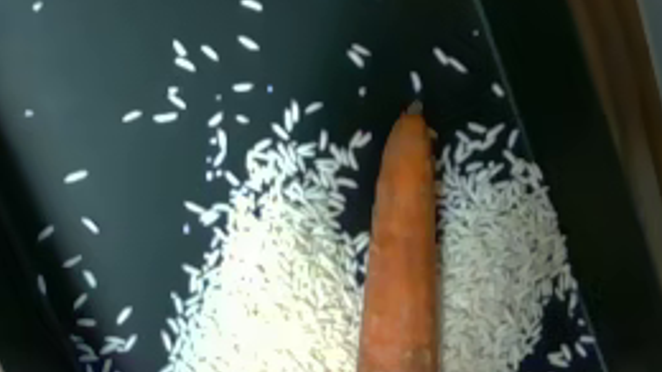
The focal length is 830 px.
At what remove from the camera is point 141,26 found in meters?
0.25

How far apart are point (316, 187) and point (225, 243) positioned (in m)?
0.04

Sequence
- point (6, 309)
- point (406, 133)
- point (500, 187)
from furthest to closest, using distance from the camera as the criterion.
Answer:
point (500, 187) > point (406, 133) > point (6, 309)

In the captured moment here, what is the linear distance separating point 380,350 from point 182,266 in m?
0.07

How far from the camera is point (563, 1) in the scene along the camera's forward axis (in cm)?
24.1

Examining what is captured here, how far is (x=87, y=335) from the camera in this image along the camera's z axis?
0.864ft

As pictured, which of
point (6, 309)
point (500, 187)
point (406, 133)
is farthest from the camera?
point (500, 187)

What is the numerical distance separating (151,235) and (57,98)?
5.2 centimetres

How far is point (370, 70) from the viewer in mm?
269

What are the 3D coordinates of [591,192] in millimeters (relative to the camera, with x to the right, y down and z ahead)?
(83, 2, 270)

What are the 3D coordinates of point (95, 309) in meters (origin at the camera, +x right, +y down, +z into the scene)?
(-0.076, 0.040, 0.263)

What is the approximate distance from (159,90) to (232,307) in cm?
7.4

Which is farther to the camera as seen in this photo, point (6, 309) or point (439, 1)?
point (439, 1)

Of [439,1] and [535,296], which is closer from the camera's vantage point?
[439,1]

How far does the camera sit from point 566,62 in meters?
0.25

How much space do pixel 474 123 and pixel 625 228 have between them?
0.06m

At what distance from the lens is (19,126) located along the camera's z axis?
0.25m

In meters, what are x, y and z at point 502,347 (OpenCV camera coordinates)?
(0.059, 0.056, 0.291)

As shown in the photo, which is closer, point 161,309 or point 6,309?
point 6,309

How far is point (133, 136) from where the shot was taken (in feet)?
0.85

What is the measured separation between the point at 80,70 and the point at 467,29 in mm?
125

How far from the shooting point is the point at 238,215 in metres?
0.27

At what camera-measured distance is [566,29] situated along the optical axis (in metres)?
0.25
